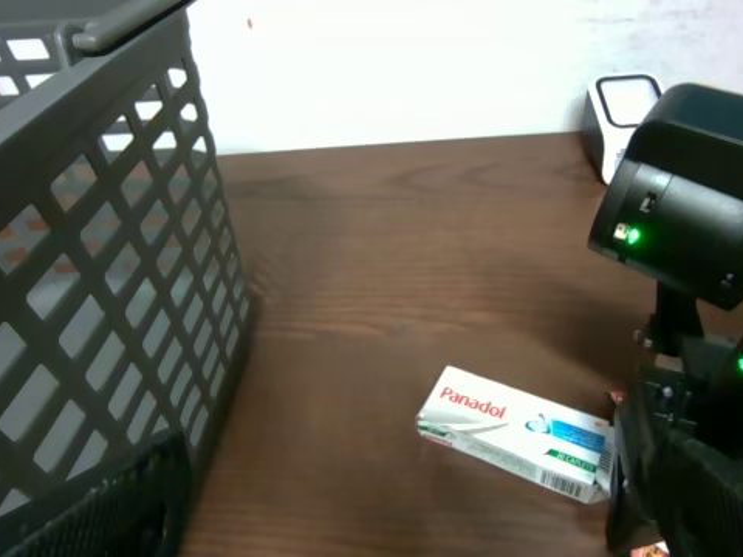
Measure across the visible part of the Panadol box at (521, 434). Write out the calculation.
Physical span ≈ 5.2 cm
Edges: (507, 469), (536, 398)
Span in the image = √((536 - 507)² + (469 - 398)²) = 77 px
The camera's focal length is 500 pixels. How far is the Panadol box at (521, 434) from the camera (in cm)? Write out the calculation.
Depth = focal length × physical span / span in the image = 500 × 5.2 / 77 = 33.8 cm
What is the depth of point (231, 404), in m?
0.39
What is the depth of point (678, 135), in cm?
16.2
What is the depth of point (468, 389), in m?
0.36
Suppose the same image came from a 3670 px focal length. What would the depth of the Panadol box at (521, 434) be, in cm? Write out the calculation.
Depth = focal length × physical span / span in the image = 3670 × 5.2 / 77 = 247.8 cm
